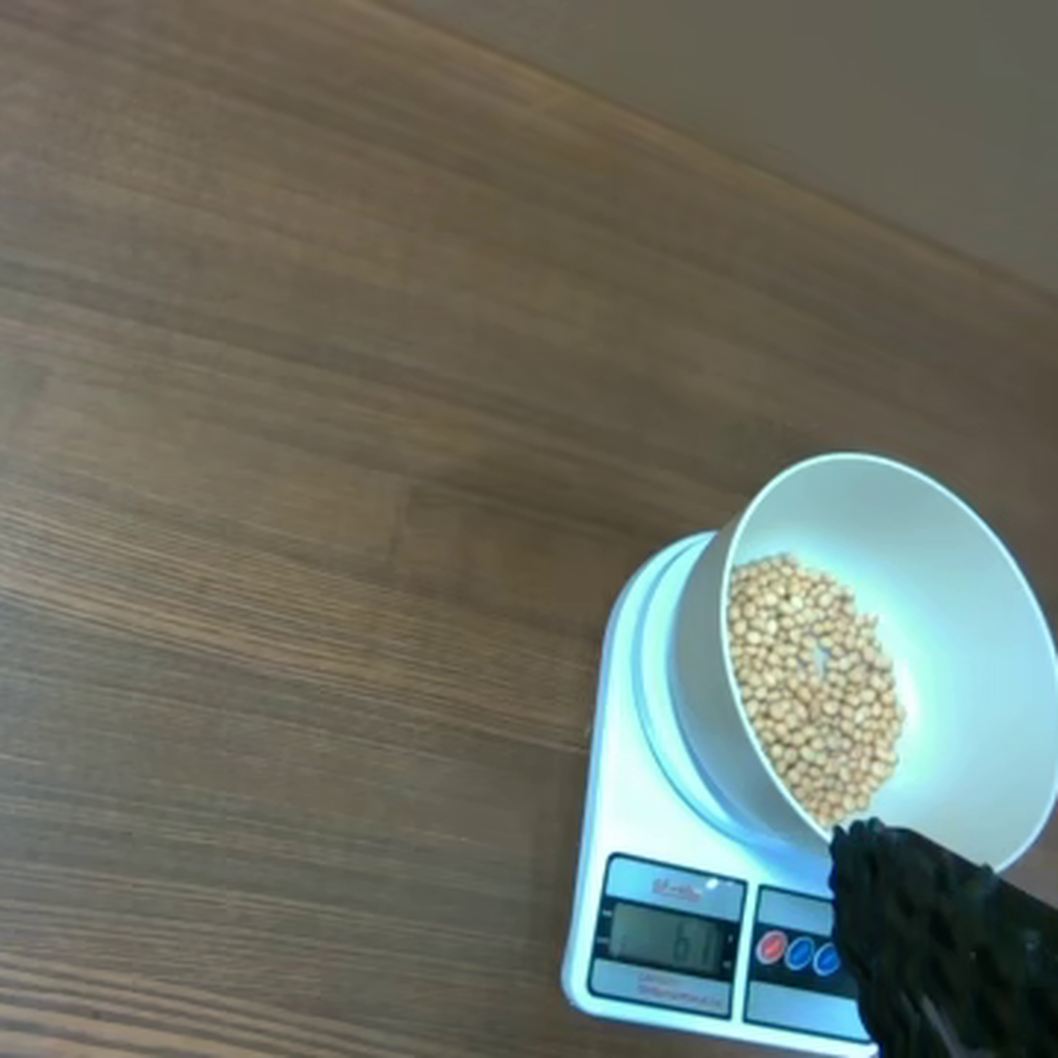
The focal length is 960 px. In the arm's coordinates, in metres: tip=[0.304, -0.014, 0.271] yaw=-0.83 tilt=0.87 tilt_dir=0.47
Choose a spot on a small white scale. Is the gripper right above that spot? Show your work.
Small white scale: at (697, 950)
Spot straight below the gripper: (177, 890)
Offset right in the picture ~ 0.208 m
Offset up in the picture ~ -0.021 m
Picture right, in the arm's axes = (cos(yaw), sin(yaw)) = (cos(-0.83), sin(-0.83)) = (0.675, -0.738)
Picture up, in the arm's axes = (-sin(yaw), cos(yaw)) = (0.738, 0.675)
Move = offset right * picture right + offset up * picture up = 0.208 * (0.675, -0.738) + (-0.021) * (0.738, 0.675) = (0.125, -0.168) m
Goal = tip + move = (0.304, -0.014) + (0.125, -0.168) = (0.429, -0.182) m
Distance to move = sqrt(0.125**2 + (-0.168)**2) = 0.209 m
Lined up (within 0.02 m)? 0.209 >= 0.02, so no
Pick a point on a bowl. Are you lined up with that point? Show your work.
Bowl: at (847, 512)
Spot straight below the gripper: (177, 890)
Offset right in the picture ~ 0.262 m
Offset up in the picture ~ 0.156 m
Picture right, in the arm's axes = (cos(yaw), sin(yaw)) = (cos(-0.83), sin(-0.83)) = (0.675, -0.738)
Picture up, in the arm's axes = (-sin(yaw), cos(yaw)) = (0.738, 0.675)
Move = offset right * picture right + offset up * picture up = 0.262 * (0.675, -0.738) + 0.156 * (0.738, 0.675) = (0.292, -0.088) m
Goal = tip + move = (0.304, -0.014) + (0.292, -0.088) = (0.596, -0.102) m
Distance to move = sqrt(0.292**2 + (-0.088)**2) = 0.305 m
Lined up (within 0.02 m)? 0.305 >= 0.02, so no
